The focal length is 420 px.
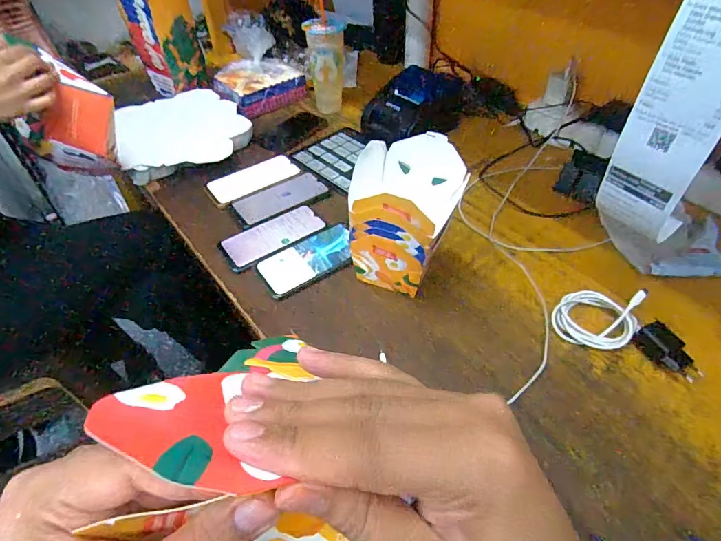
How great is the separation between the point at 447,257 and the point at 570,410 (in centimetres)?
26.1

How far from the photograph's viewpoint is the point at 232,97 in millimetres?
903

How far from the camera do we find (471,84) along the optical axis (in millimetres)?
959

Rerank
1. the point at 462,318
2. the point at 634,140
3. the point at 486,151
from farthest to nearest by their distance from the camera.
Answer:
the point at 486,151 > the point at 462,318 > the point at 634,140

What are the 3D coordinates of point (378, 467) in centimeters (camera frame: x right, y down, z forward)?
(0.6, 6.8, 14.6)

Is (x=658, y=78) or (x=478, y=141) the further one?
(x=478, y=141)

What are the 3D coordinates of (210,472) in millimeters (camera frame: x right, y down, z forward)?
(-51, 69, 143)

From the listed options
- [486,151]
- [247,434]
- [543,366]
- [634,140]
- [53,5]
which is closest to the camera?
[247,434]

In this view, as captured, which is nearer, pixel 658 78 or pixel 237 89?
pixel 658 78

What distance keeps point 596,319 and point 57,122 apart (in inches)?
31.74

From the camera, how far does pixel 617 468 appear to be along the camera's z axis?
0.442m

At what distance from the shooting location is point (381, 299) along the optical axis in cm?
59.0

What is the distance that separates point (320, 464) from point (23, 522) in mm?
104

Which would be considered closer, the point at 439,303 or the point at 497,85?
the point at 439,303

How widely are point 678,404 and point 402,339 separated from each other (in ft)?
1.059

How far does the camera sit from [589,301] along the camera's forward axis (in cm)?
56.5

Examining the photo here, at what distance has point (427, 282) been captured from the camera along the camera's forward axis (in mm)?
608

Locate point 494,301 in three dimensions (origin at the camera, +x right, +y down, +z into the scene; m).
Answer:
(0.188, 0.043, 0.589)

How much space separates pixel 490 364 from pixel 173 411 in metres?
0.426

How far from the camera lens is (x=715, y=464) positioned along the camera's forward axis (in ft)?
1.407

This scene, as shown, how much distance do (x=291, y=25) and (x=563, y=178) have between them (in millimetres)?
780

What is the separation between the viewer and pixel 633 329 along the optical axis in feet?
1.731

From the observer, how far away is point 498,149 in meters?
0.850
